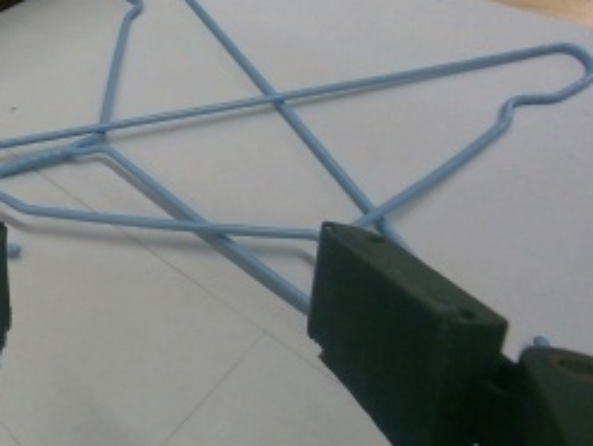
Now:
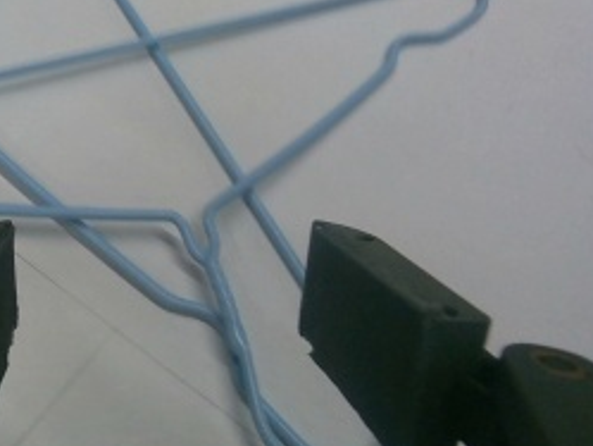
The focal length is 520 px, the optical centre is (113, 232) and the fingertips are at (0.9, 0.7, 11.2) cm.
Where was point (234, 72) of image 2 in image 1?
[356, 124]
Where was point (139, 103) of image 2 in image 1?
[270, 146]
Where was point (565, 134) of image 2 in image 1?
out of view
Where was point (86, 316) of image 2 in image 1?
[236, 318]
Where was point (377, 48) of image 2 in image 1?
[492, 107]
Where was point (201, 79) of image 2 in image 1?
[326, 129]
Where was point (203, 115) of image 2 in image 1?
[331, 157]
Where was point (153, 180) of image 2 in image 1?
[289, 207]
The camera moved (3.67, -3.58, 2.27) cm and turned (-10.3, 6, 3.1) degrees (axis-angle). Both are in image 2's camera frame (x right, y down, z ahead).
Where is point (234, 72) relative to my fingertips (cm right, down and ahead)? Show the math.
In image 1: (356, 124)
Lens distortion: small
With the camera's turn undone = (356, 124) rotated by (10.3, -6, -3.1) degrees = (295, 16)
Shift in x = 295 - 234 = 61 px
Pixels from centre = 295 - 113 = 182 px
Depth = (focal length × move right - pixels from centre × move ahead) / shift = (520 × 3.67 - 182 × 2.27) / 61 = (1908.4 - 413.14) / 61 = 1495.26 / 61 = 24.5 cm
Right of the camera = (x - centre x) × depth / focal length = (234 - 113) × 24.5 / 520 = 5.7 cm
Down from the camera = (y - centre y) × depth / focal length = (72 - 232) × 24.5 / 520 = -7.5 cm
From the fingertips = (right, down, depth) - fingertips = (5.7, -7.5, 24.5) - (0.9, 0.7, 11.2) = (4.8, -8.2, 13.3) cm
Between the fingers? no
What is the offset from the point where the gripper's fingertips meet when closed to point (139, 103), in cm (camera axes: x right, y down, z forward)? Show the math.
In image 1: (270, 146)
Lens distortion: small
With the camera's turn undone = (270, 146) rotated by (10.3, -6, -3.1) degrees = (211, 42)
Shift in x = 211 - 139 = 72 px
Pixels from centre = 211 - 113 = 98 px
Depth = (focal length × move right - pixels from centre × move ahead) / shift = (520 × 3.67 - 98 × 2.27) / 72 = (1908.4 - 222.46) / 72 = 1685.94 / 72 = 23.4 cm
Right of the camera = (x - centre x) × depth / focal length = (139 - 113) × 23.4 / 520 = 1.2 cm
Down from the camera = (y - centre y) × depth / focal length = (103 - 232) × 23.4 / 520 = -5.8 cm
From the fingertips = (right, down, depth) - fingertips = (1.2, -5.8, 23.4) - (0.9, 0.7, 11.2) = (0.3, -6.5, 12.2) cm
Between the fingers? no
